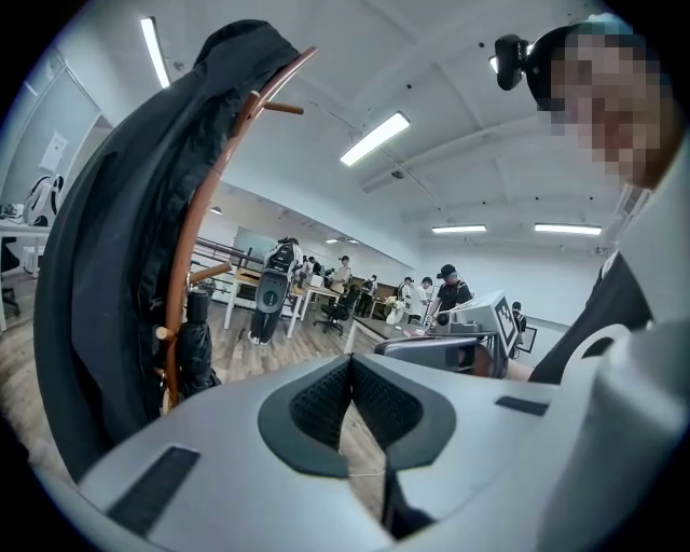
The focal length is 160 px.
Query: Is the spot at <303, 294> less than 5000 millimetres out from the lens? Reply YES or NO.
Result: YES.
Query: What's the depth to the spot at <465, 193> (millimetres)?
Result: 2668
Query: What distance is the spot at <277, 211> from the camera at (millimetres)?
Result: 3709
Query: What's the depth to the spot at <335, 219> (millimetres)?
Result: 3549
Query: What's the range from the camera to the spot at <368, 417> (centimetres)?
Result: 7.8
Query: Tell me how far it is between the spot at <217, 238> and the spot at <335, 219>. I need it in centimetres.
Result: 284.5
